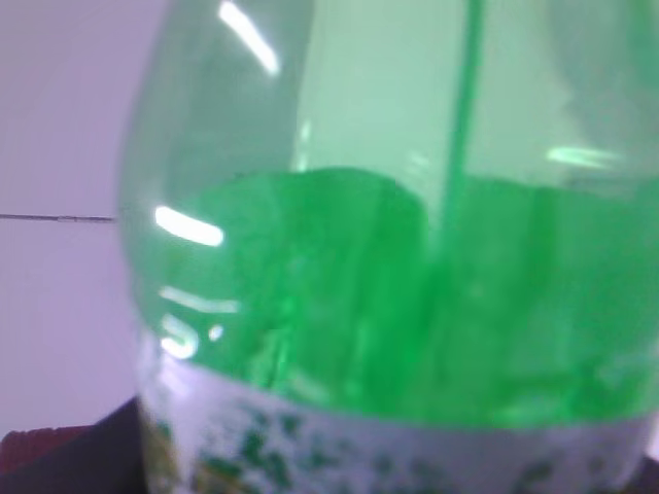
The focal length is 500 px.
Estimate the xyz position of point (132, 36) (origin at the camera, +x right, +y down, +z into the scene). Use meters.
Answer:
(-0.132, -0.129, 0.335)

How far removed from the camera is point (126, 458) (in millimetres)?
69

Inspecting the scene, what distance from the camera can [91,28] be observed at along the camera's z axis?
333 millimetres

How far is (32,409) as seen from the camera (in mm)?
367

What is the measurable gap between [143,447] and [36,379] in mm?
356

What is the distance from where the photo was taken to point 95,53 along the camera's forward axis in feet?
1.10

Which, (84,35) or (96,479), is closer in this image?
(96,479)

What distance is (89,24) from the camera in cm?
33.3

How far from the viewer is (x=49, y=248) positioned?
1.165 feet

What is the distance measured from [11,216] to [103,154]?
0.257ft

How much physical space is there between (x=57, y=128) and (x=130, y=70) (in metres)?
0.06

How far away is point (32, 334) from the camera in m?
0.36

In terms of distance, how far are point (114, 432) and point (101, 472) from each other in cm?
1.1

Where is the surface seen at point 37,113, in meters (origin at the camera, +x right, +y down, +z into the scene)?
(-0.197, -0.079, 0.340)

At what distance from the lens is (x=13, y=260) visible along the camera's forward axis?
35.7 centimetres

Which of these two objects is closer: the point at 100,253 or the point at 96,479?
the point at 96,479

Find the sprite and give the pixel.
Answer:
(412,310)

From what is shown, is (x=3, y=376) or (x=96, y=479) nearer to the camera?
(x=96, y=479)
